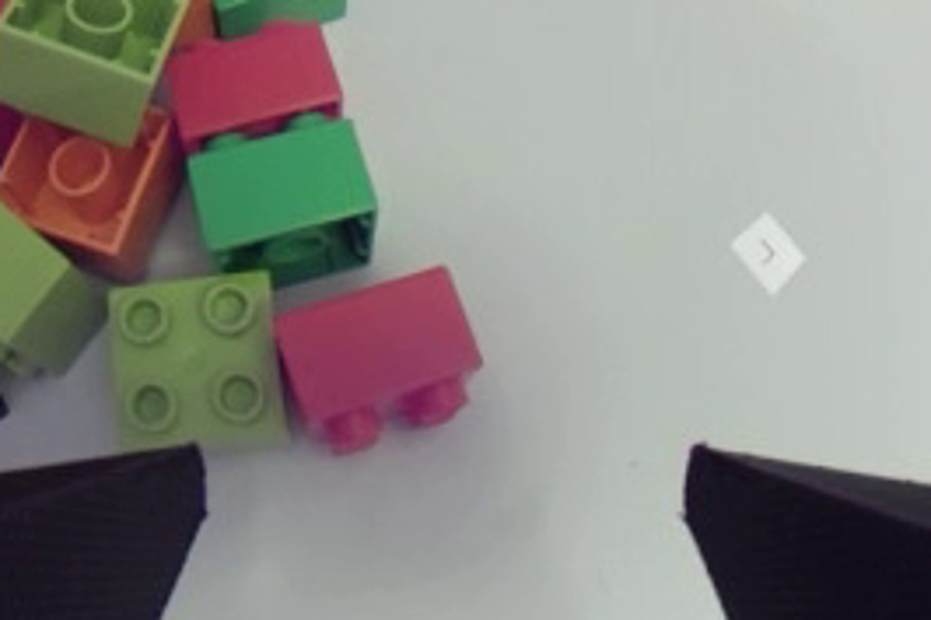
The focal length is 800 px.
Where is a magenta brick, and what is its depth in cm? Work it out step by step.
Position in the image: (257, 78)
Edges: (169, 103), (329, 63)
Size in pixels = √((329 - 169)² + (103 - 63)²) = 165 px
True size ≈ 3.1 cm
Depth = focal length · true size / size in pixels = 800 · 3.1 / 165 = 15.0 cm
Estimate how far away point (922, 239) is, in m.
0.194
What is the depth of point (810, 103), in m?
0.203
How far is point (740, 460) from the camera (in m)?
0.090
